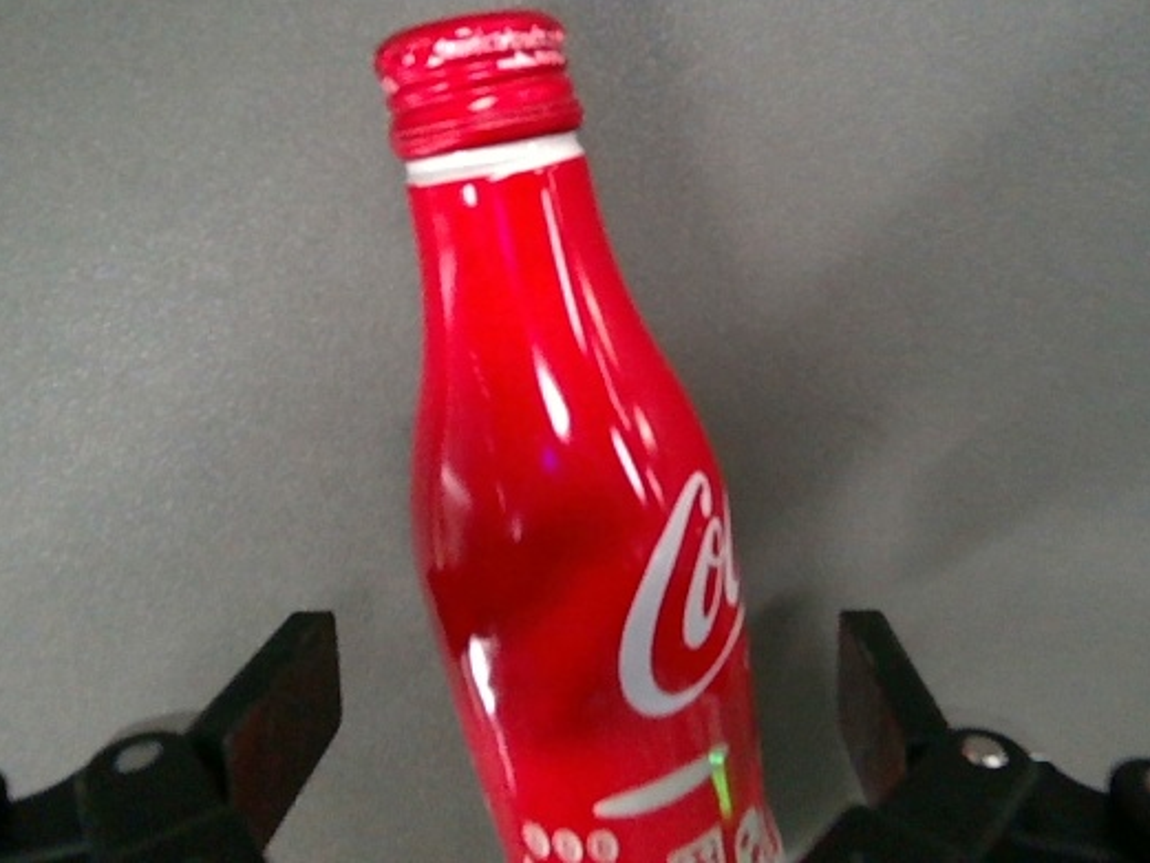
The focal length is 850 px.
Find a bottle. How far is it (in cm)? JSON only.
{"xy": [570, 508], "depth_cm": 11.0}
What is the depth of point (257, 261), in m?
0.15
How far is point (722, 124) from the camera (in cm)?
15.0
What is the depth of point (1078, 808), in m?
0.09
